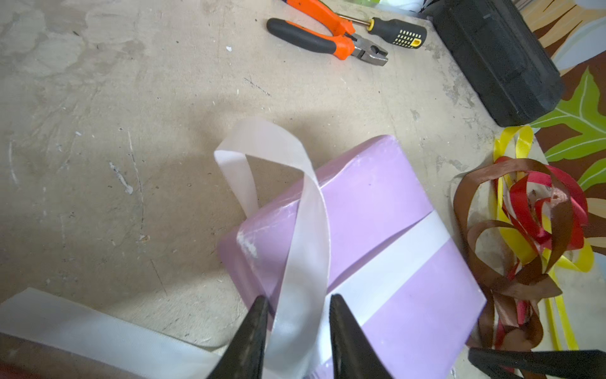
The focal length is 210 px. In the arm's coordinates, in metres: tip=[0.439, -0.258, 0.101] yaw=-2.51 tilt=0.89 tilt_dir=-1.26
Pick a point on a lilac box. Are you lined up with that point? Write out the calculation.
Lilac box: pixel (377, 203)
Where the gripper would land if lowered straight down: (300, 307)
Error right in the image: about 0.051 m
Error up in the image: about 0.052 m
Image right, in the arm's axes = (cos(yaw), sin(yaw)) = (cos(-2.51), sin(-2.51)) = (-0.807, -0.590)
Image up, in the arm's axes = (-sin(yaw), cos(yaw)) = (0.590, -0.807)
Move = error right * image right + error up * image up = 0.051 * (-0.807, -0.590) + 0.052 * (0.590, -0.807) = (-0.010, -0.072) m
Goal = tip + move = (0.439, -0.258) + (-0.010, -0.072) = (0.429, -0.330) m
Distance to move = sqrt((-0.010)^2 + (-0.072)^2) = 0.073 m
Lined up (within 0.02 m)? 0.073 >= 0.02, so no
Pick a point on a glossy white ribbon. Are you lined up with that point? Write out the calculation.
Glossy white ribbon: pixel (308, 229)
Where the gripper would land if lowered straight down: (300, 307)
Error right in the image: about 0.003 m
Error up in the image: about 0.033 m
Image right, in the arm's axes = (cos(yaw), sin(yaw)) = (cos(-2.51), sin(-2.51)) = (-0.807, -0.590)
Image up, in the arm's axes = (-sin(yaw), cos(yaw)) = (0.590, -0.807)
Move = error right * image right + error up * image up = 0.003 * (-0.807, -0.590) + 0.033 * (0.590, -0.807) = (0.017, -0.028) m
Goal = tip + move = (0.439, -0.258) + (0.017, -0.028) = (0.456, -0.286) m
Distance to move = sqrt(0.017^2 + (-0.028)^2) = 0.033 m
Lined up (within 0.02 m)? 0.033 >= 0.02, so no
